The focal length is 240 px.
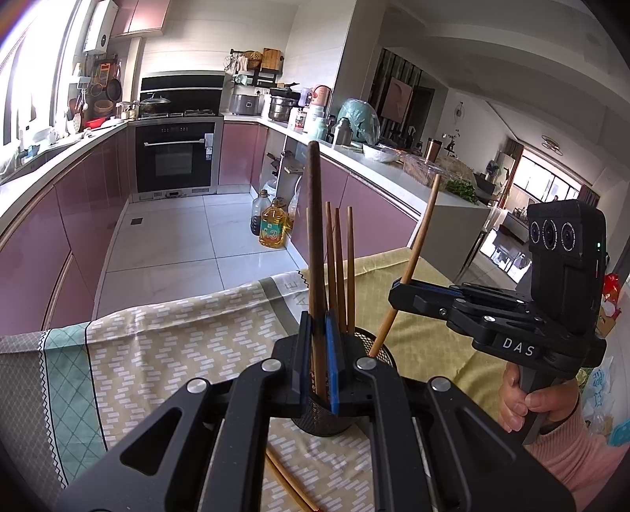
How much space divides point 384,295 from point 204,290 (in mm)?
1131

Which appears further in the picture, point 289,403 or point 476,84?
point 476,84

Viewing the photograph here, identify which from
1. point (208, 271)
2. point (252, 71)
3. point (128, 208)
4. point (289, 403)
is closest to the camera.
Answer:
point (289, 403)

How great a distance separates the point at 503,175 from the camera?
4.916 meters

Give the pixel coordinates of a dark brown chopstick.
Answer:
(315,220)

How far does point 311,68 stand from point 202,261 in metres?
1.801

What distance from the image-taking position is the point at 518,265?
3187 millimetres

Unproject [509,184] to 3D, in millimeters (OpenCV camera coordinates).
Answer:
(5188, -1903, 4773)

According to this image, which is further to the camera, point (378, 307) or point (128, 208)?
point (128, 208)

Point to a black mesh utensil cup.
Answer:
(328, 417)

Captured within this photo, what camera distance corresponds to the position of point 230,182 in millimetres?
2237

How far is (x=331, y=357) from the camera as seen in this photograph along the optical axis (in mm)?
85

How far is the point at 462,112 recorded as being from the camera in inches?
140.82

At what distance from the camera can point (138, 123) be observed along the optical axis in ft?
4.633

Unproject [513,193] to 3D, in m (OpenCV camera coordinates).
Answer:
(5.203, -1.631, 4.676)

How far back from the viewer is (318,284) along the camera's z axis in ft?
0.361

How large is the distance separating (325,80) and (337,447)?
202.4 centimetres

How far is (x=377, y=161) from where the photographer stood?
104.9 cm

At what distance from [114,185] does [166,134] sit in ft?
2.120

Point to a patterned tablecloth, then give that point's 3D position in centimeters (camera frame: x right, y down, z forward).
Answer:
[157, 354], at (-19.1, 11.9, 22.8)
